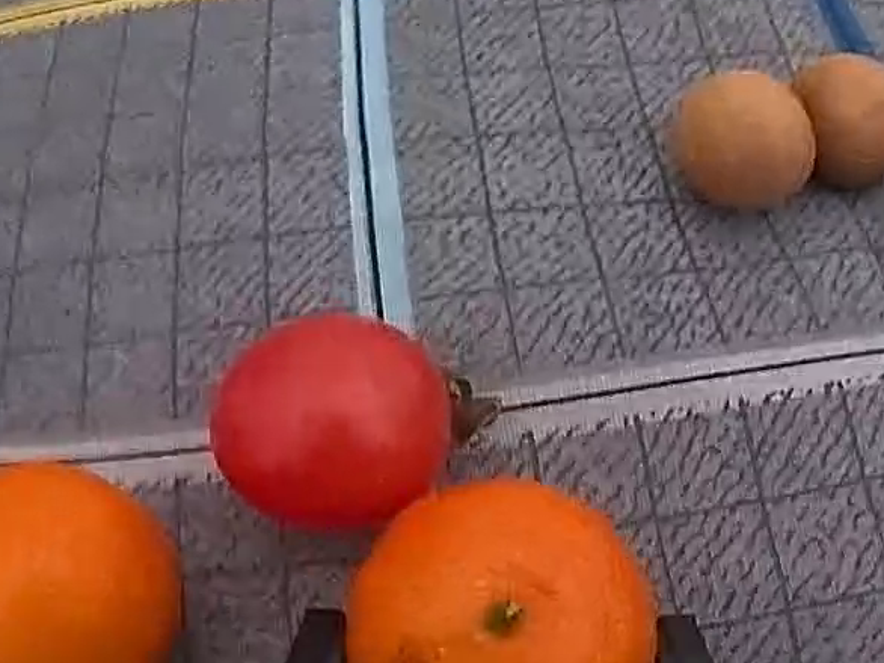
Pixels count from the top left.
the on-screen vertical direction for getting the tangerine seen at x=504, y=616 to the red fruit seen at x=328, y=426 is up
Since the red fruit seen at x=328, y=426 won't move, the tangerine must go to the left in the image to meet it.
